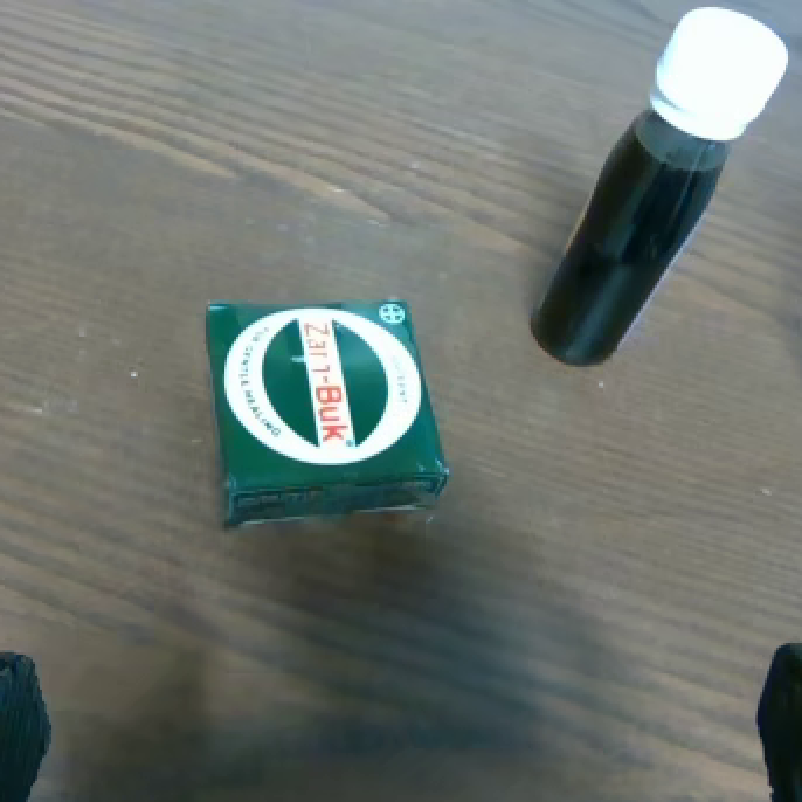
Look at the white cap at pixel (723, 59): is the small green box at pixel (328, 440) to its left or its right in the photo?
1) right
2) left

2)

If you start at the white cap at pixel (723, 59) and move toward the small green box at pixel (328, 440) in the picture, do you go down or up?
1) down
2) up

1)

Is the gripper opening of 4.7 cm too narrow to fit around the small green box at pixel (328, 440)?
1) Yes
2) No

1)

